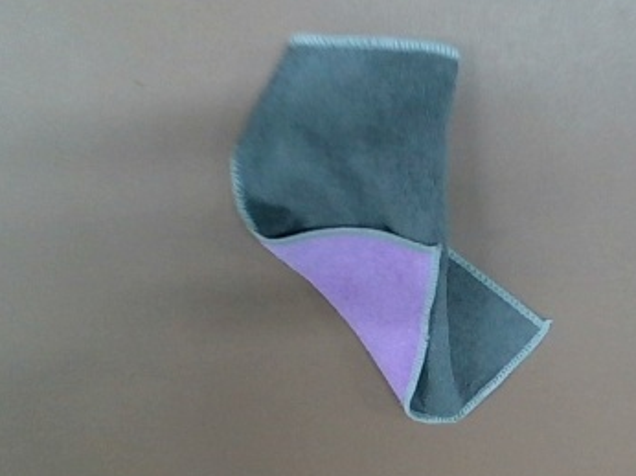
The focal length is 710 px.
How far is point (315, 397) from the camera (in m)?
0.472
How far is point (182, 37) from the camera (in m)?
0.406
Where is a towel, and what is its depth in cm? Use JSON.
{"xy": [340, 166], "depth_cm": 41.4}
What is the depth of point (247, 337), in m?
0.461
